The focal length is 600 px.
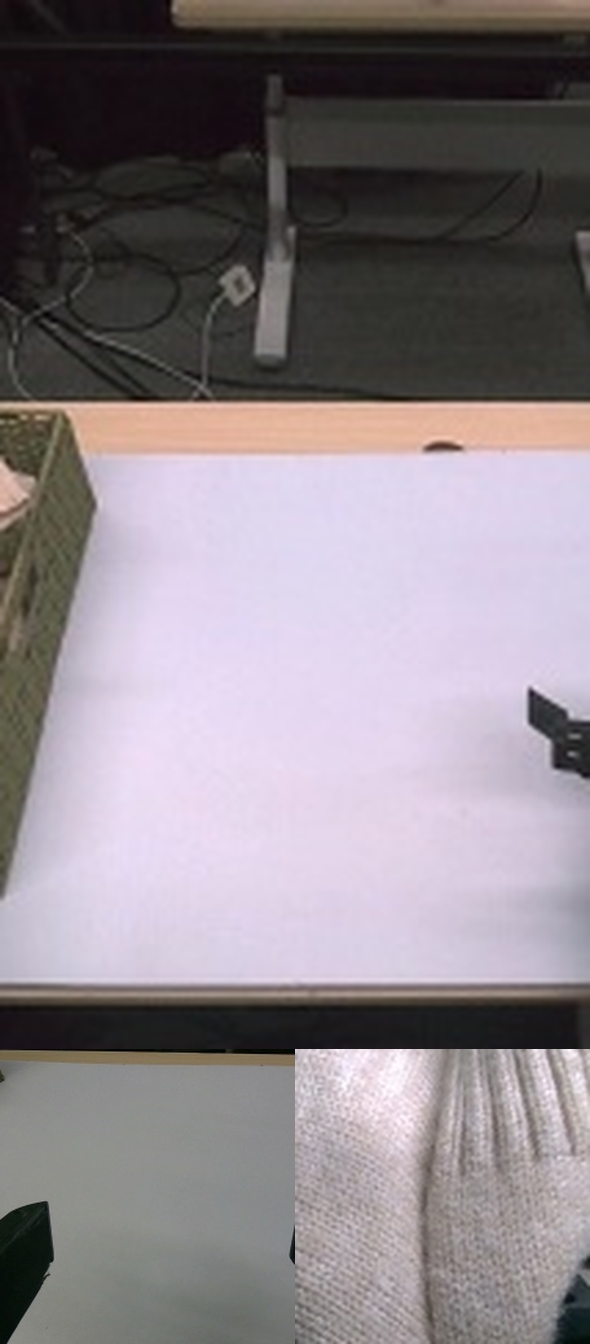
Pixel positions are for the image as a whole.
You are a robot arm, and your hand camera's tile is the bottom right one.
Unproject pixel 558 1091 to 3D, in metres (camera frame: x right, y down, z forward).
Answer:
(0.014, -0.013, 0.080)

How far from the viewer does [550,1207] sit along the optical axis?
78 millimetres

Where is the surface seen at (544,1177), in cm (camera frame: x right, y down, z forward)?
(1.2, -0.2, 7.8)

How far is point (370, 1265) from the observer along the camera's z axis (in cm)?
7.6

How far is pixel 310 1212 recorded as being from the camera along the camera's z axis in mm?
76

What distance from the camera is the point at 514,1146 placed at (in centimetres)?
7.9

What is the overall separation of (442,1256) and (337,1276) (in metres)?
0.014

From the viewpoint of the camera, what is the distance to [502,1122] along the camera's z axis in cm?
8.0

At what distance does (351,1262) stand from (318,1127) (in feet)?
0.060

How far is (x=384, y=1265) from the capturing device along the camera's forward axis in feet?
0.252

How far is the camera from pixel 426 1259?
0.263 ft

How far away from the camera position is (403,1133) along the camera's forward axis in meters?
0.081

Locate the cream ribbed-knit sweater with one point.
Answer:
(310, 1196)
